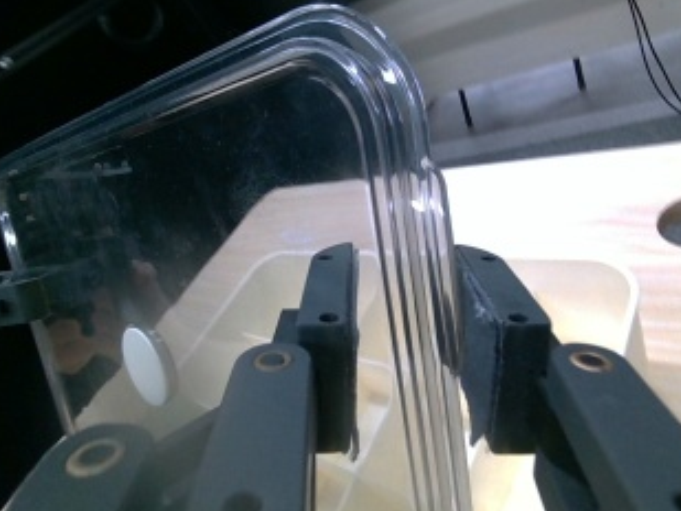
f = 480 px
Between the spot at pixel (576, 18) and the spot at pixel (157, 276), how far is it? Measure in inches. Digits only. 55.6
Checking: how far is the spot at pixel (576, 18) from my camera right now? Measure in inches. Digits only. 49.6
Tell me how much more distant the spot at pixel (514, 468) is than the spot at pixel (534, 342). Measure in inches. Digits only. 6.9
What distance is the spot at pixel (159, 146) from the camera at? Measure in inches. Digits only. 8.2
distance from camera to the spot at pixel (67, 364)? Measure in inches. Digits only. 11.9
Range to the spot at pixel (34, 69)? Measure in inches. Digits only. 46.8
